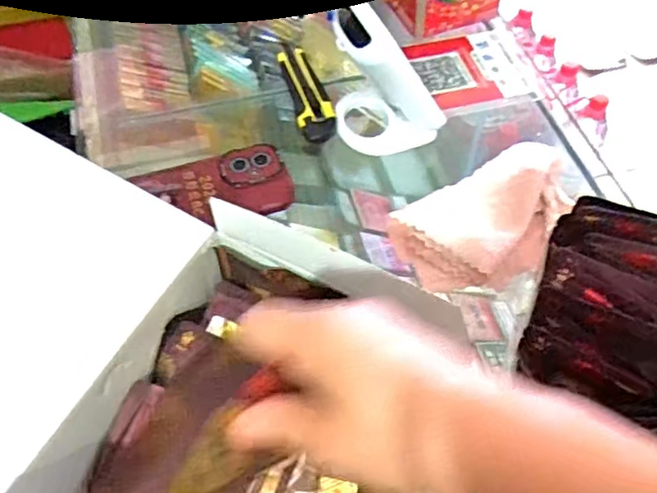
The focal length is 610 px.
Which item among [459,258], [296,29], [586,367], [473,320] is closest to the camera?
[586,367]

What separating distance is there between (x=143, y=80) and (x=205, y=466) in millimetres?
581

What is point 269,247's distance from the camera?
0.418 m

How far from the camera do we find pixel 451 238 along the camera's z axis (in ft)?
1.770

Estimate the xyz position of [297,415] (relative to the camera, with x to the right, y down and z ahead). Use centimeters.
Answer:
(-1.4, 7.5, 27.0)

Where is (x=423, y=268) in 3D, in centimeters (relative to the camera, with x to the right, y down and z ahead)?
(8.5, 1.9, 54.8)

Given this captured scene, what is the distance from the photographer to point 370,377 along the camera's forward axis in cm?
23.9

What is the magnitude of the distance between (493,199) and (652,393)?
0.234 metres

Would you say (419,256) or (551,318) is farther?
(419,256)

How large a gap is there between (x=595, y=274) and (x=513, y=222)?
5.29 inches

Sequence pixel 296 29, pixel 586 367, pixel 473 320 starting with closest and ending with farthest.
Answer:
pixel 586 367, pixel 473 320, pixel 296 29

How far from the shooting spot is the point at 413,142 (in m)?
0.631

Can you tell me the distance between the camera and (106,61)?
74.1 centimetres

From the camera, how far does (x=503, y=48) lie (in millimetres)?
709

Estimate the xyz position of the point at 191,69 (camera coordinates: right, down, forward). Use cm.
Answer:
(-18.1, -23.4, 80.9)

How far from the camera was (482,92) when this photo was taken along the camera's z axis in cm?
67.6

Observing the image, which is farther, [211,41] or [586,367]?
[211,41]

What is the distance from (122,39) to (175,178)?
0.298 m

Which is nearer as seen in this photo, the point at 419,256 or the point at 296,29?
the point at 419,256

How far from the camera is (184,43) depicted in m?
0.832

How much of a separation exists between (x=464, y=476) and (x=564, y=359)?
18.8 centimetres

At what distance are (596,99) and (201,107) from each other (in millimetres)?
656

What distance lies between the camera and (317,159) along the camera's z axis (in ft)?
2.880
